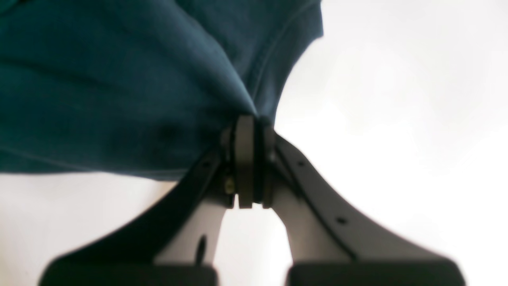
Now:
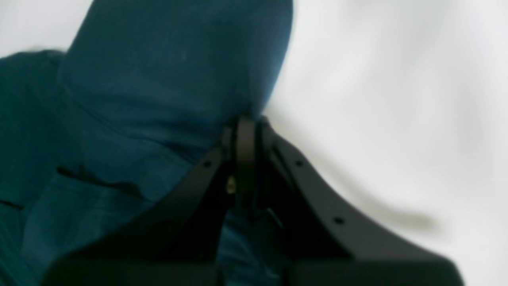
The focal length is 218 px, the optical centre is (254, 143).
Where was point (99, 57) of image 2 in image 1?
out of view
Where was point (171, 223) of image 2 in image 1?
on the gripper
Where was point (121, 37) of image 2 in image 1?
out of view
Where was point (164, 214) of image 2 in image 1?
on the gripper
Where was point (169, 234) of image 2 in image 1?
on the gripper
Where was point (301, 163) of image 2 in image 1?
on the gripper
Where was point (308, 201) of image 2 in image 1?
on the gripper
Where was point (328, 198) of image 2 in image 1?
on the gripper
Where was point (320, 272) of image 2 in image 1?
on the gripper
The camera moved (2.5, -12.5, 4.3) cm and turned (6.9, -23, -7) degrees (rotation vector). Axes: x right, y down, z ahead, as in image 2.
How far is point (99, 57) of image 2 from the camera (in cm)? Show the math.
Same point in image 1: out of view, so can't triangulate
Depth ≈ 13.7 cm
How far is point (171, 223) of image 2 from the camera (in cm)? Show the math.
Same point in image 1: it moves with the camera, so can't triangulate
Depth ≈ 5.7 cm
